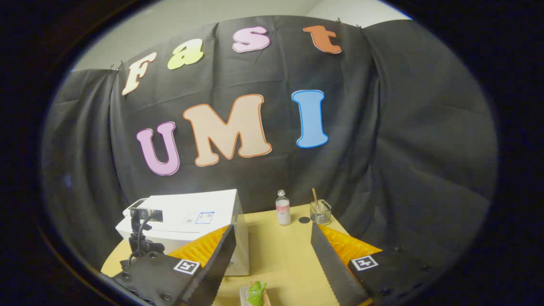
The depth of the small bottle located at (282,211) is 615 mm.
In this image, pixel (300,52) is behind the microwave located at (194,216) by roughly 221 mm.
The camera sees the table located at (290,260) at a depth of 411 mm.
